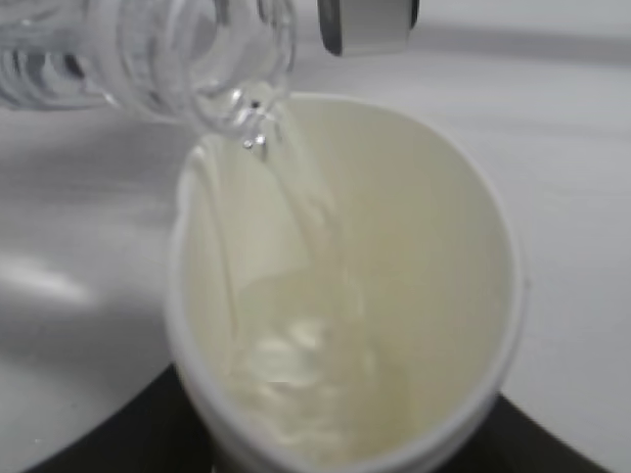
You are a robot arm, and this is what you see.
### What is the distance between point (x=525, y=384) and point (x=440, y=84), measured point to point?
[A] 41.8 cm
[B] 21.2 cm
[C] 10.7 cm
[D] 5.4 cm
B

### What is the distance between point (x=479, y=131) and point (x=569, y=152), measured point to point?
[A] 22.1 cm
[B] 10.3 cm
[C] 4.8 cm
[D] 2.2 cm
C

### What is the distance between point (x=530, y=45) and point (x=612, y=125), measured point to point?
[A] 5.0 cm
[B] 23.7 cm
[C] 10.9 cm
C

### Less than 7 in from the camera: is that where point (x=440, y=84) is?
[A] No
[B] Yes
A

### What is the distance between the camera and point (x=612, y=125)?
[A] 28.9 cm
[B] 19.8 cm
A

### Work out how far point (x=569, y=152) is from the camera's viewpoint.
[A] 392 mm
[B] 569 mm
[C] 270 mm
C

